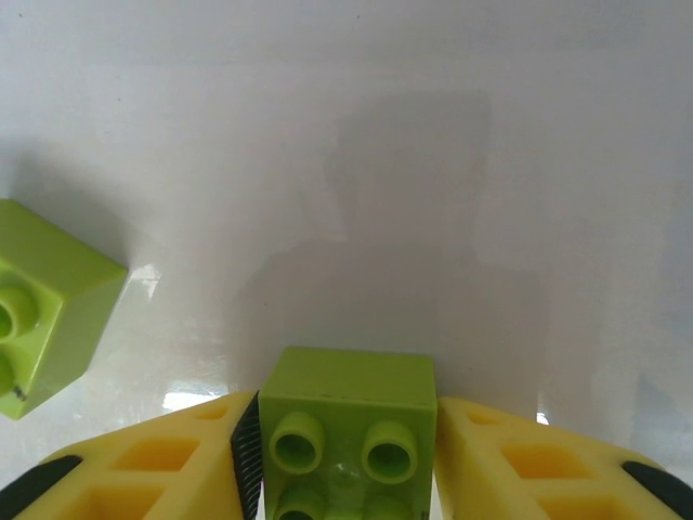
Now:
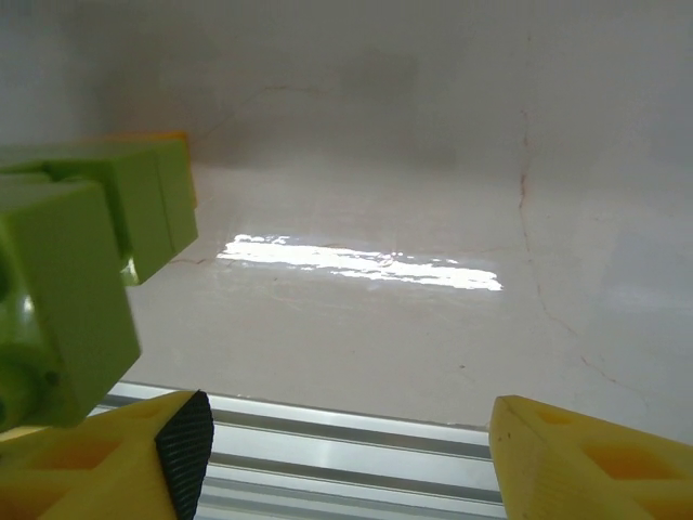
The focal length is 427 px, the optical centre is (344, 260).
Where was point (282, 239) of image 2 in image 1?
out of view
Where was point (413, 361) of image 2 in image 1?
out of view
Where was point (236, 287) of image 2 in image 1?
out of view
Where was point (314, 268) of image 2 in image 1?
out of view
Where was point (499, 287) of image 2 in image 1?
out of view
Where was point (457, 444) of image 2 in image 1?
out of view
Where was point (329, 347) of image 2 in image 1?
out of view
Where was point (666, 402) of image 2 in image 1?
out of view
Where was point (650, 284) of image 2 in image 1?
out of view
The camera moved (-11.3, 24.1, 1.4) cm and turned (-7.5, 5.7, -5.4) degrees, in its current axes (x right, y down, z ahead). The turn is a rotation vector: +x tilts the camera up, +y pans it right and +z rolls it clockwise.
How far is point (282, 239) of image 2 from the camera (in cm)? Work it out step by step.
In image 1: out of view, so can't triangulate
Estimated depth: about 18.0 cm
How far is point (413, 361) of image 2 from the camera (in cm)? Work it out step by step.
In image 1: out of view, so can't triangulate
Estimated depth: about 19.8 cm
